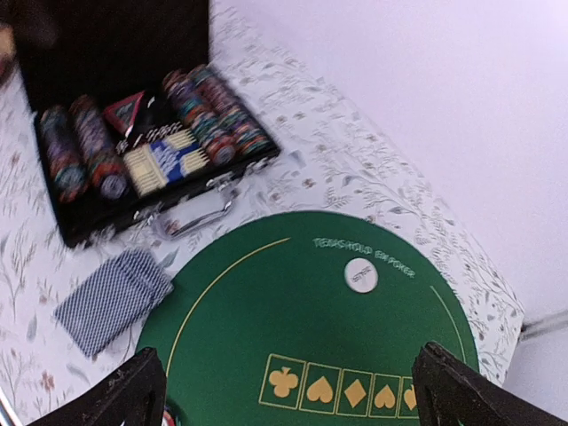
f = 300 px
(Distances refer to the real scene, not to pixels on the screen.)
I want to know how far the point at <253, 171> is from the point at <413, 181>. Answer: Looks like 30.4 cm.
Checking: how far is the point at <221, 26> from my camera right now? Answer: The depth is 58.3 cm.
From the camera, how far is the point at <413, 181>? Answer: About 52.3 cm from the camera.
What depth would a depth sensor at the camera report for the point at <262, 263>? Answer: I'd estimate 34.9 cm.
